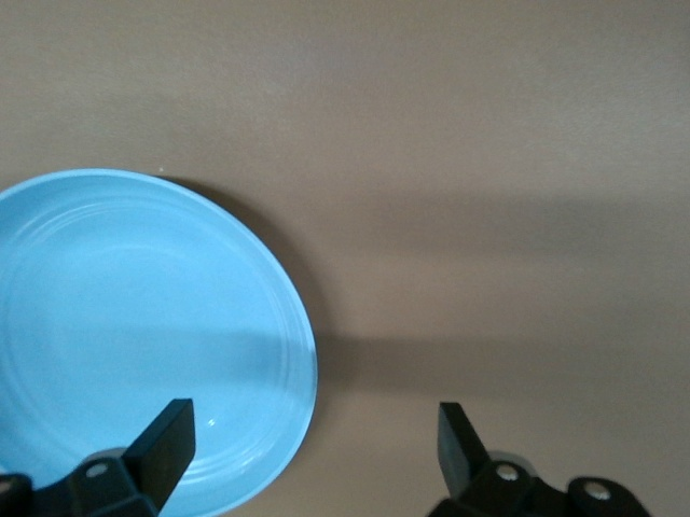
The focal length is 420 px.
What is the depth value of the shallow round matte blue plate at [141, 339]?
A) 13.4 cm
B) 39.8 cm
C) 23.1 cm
C) 23.1 cm
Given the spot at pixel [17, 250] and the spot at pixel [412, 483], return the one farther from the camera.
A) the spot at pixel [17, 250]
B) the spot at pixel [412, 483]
B) the spot at pixel [412, 483]
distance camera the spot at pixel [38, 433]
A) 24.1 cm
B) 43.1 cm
A) 24.1 cm
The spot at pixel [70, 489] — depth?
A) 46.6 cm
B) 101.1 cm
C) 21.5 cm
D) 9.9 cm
D) 9.9 cm
